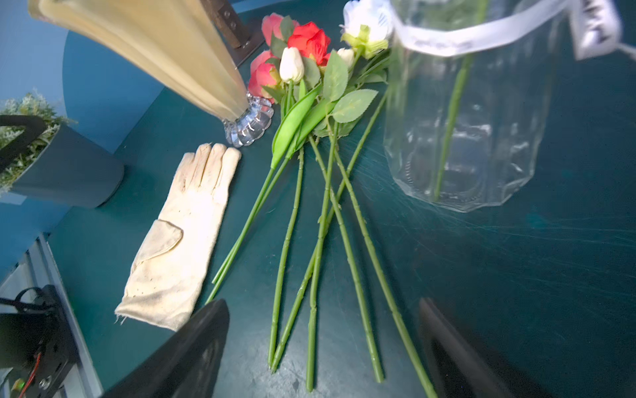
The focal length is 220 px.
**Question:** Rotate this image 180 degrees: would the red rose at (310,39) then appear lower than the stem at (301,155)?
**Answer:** yes

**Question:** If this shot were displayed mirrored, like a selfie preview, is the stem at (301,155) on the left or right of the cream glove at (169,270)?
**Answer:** left

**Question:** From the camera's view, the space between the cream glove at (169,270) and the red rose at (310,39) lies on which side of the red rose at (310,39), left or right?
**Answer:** left

